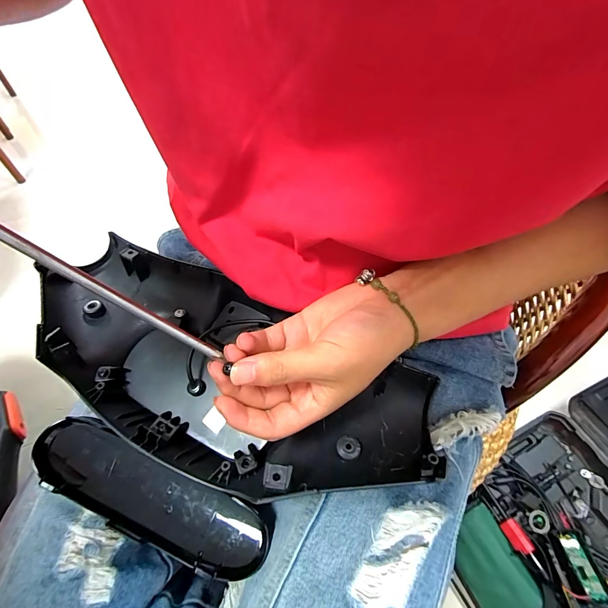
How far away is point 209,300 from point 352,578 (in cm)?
24.6

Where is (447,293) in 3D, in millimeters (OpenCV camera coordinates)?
(96, -7, 220)

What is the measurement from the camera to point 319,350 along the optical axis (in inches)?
7.84

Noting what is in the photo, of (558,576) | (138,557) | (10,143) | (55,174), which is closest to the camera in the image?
(138,557)

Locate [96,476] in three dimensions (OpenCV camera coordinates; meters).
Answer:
(-0.167, 0.139, 0.266)

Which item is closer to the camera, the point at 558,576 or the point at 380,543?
the point at 380,543

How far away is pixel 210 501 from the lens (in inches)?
10.64

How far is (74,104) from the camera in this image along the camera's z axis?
5.621ft

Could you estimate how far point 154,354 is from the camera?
1.005 ft

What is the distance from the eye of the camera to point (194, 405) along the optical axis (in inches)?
11.07

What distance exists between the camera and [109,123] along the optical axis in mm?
1860

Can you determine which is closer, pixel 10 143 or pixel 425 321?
pixel 425 321

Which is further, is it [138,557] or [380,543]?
[138,557]

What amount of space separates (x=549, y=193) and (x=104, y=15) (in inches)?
9.99

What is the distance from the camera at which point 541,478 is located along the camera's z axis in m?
0.658

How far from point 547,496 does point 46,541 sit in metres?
0.785

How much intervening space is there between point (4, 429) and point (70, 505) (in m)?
0.426

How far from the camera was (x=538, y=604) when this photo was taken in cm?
51.6

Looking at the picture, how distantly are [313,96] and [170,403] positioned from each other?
0.837 ft

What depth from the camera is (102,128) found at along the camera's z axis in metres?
1.833

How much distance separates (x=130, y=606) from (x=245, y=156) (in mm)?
363

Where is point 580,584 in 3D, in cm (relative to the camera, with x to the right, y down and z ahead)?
(43.8, 44.4, 52.4)

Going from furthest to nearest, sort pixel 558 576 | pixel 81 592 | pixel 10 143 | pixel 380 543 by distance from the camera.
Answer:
pixel 10 143, pixel 558 576, pixel 81 592, pixel 380 543
